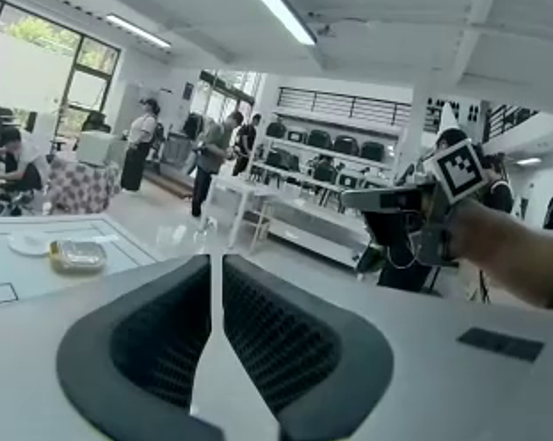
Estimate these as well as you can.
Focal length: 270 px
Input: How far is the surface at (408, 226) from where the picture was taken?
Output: That's 0.38m.
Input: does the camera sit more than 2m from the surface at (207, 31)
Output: Yes
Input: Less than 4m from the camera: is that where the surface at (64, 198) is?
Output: Yes
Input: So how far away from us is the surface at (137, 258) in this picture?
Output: The surface at (137, 258) sits about 0.92m away.
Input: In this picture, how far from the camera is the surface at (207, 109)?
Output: It's about 5.01m away.
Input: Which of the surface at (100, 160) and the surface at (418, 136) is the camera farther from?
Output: Farther: the surface at (418, 136)
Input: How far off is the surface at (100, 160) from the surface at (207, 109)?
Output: Straight line: 3.50m.
